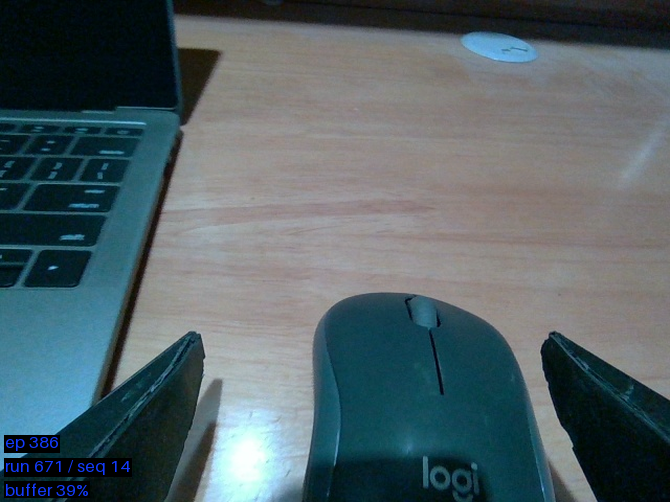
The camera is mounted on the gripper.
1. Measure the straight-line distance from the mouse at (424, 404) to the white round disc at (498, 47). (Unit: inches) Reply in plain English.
The Euclidean distance from the mouse at (424, 404) to the white round disc at (498, 47) measures 14.9 inches.
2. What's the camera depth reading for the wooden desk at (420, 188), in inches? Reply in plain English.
The wooden desk at (420, 188) sits 8.3 inches from the camera.
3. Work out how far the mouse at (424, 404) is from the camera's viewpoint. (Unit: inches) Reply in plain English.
The depth of the mouse at (424, 404) is 3.6 inches.
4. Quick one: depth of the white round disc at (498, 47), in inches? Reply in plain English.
Seen from the camera, the white round disc at (498, 47) lies at a depth of 14.6 inches.
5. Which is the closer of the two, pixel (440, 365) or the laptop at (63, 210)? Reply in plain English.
Of pixel (440, 365) and the laptop at (63, 210), the camera is closer to pixel (440, 365).
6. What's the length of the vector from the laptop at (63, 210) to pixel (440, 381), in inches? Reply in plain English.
A string stretched from the laptop at (63, 210) to pixel (440, 381) would measure 5.8 inches.
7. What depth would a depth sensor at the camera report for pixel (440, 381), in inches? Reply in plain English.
The distance between the lens and pixel (440, 381) is 3.8 inches.
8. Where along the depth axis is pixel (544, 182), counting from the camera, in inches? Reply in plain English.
From the viewpoint of this photo, pixel (544, 182) is 8.9 inches away.
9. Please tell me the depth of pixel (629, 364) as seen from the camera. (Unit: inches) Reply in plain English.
The estimated depth of pixel (629, 364) from the camera is 5.7 inches.
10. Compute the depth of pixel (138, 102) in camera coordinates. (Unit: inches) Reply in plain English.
Measured from the camera, pixel (138, 102) is 8.5 inches away.
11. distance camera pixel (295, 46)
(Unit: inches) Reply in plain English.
The range from the camera to pixel (295, 46) is 13.1 inches.
